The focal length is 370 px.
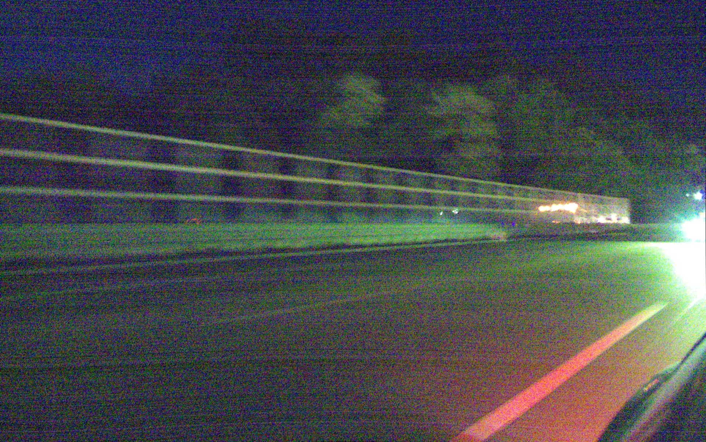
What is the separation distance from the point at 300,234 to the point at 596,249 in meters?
14.1

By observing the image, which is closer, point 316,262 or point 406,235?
point 316,262

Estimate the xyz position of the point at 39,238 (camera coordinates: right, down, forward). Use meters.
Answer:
(-8.25, 0.55, 9.76)

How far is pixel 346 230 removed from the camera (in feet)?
54.7

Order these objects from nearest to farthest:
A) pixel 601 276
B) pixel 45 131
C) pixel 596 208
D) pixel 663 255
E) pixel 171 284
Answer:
pixel 171 284 < pixel 601 276 < pixel 663 255 < pixel 45 131 < pixel 596 208

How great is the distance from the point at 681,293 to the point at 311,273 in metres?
8.00

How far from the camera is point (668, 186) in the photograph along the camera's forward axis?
66.1 meters

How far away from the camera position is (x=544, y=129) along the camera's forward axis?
4442 centimetres

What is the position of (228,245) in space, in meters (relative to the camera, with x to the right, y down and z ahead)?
(-4.58, 1.07, 14.00)

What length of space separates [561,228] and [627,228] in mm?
17724

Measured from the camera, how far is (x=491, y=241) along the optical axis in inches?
905

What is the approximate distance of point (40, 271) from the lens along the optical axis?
9.27 meters

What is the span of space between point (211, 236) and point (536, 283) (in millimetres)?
10650

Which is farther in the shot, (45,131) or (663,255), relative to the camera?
(45,131)

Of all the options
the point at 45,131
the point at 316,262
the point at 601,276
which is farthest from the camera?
the point at 45,131

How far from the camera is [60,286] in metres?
7.55

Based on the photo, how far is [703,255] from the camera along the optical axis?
594 inches

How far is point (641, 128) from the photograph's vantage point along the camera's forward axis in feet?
229

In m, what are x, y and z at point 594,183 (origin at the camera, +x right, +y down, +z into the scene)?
(31.89, -4.13, 47.24)

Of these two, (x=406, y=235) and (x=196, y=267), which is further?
(x=406, y=235)

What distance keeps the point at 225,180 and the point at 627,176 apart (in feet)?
180

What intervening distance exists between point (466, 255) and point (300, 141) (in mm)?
13187

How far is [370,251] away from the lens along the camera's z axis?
15770mm
